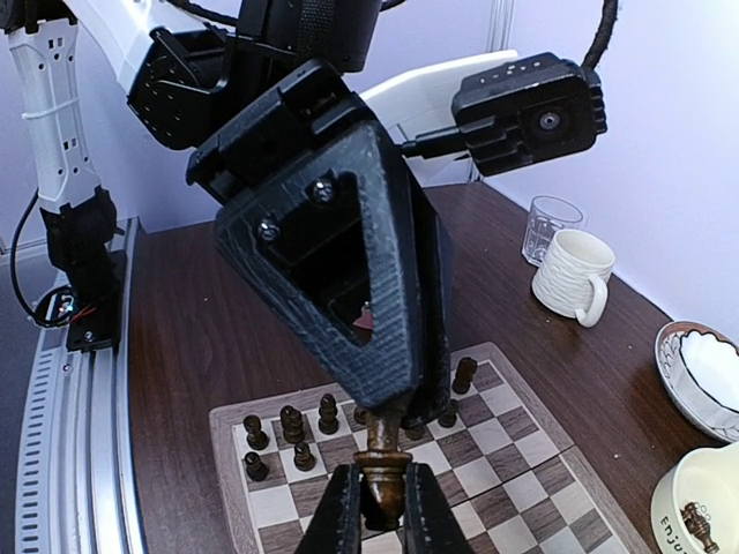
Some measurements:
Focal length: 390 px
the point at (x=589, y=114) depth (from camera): 116 mm.
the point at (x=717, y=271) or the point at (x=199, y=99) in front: The point at (x=199, y=99).
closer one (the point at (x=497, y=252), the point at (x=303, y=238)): The point at (x=303, y=238).
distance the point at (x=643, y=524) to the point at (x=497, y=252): 440 mm.
